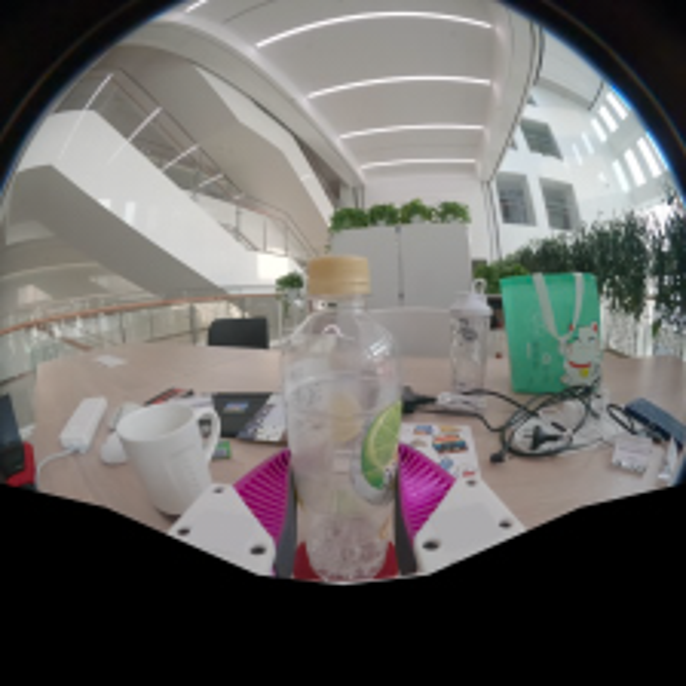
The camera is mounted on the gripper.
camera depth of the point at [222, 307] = 14.4 feet
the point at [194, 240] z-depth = 11.3 feet
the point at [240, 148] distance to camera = 14.2 feet
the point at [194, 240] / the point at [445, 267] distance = 11.7 feet
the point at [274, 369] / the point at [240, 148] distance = 19.3 feet
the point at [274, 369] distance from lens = 2.6 feet
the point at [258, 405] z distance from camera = 1.6 feet
